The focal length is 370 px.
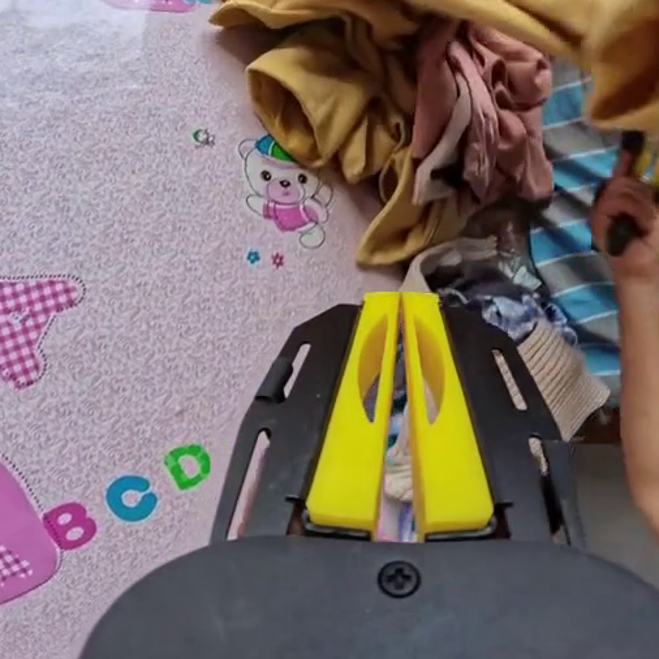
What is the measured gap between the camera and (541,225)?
0.63 metres

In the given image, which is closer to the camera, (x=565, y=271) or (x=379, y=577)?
(x=379, y=577)

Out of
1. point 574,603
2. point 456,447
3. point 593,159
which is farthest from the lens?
point 593,159

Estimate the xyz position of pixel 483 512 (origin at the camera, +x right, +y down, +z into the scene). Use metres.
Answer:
(0.028, 0.035, 0.061)

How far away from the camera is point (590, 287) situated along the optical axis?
1.986ft

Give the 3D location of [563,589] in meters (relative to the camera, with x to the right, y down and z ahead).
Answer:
(0.034, 0.042, 0.041)

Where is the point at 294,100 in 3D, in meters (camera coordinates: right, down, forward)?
(-0.043, -0.238, 0.341)

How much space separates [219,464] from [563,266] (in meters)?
0.70

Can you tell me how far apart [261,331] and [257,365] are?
0.03 m

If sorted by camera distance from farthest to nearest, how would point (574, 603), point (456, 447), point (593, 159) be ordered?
point (593, 159)
point (456, 447)
point (574, 603)

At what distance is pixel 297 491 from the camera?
69 mm

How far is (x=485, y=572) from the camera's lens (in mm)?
47

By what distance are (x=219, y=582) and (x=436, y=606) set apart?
0.110 feet

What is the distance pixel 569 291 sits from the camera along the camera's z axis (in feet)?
2.10

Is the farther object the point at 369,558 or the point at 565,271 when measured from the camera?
the point at 565,271

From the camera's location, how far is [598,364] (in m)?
0.62

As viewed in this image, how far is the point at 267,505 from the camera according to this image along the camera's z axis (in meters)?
0.07

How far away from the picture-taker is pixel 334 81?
32.4 centimetres

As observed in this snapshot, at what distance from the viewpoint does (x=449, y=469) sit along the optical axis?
70 millimetres

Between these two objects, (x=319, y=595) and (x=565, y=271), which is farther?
(x=565, y=271)

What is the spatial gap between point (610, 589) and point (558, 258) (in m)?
0.75

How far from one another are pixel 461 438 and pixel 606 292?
727 mm
